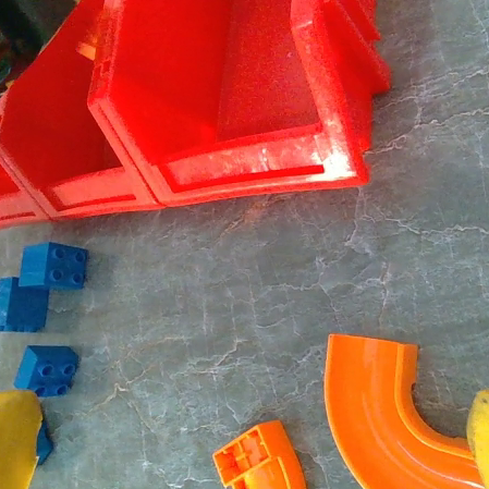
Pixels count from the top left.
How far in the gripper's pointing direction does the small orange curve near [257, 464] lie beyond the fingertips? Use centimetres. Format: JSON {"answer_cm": 6.2}
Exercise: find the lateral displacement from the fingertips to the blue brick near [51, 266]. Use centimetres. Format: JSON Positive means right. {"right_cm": -14.8}
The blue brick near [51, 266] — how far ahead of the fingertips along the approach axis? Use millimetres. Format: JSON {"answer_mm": 204}
